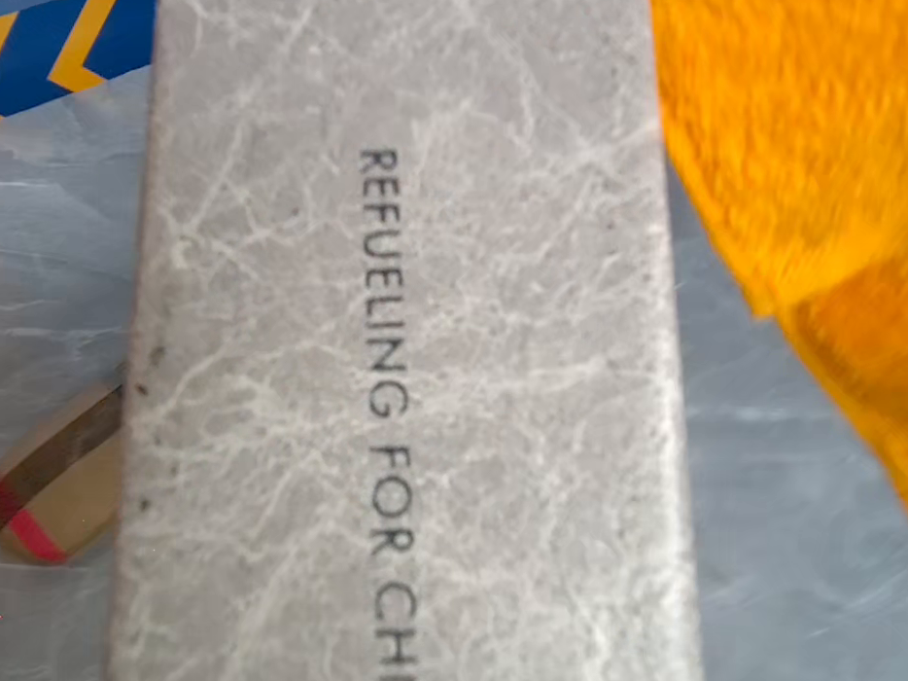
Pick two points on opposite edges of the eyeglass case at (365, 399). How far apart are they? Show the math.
Actual size ≈ 6.6 cm
Opposite edges: (125, 399), (681, 399)
Size in pixels = 681 - 125 = 556 px
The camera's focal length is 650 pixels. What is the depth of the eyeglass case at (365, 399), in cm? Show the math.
Distance from the camera = focal length * actual size / size in pixels = 650 * 6.6 / 556 = 7.7 cm
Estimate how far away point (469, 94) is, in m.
0.087
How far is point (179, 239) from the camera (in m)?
0.083
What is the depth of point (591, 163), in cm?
8.5
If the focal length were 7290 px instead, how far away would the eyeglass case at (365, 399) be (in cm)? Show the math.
Distance from the camera = focal length * actual size / size in pixels = 7290 * 6.6 / 556 = 86.5 cm
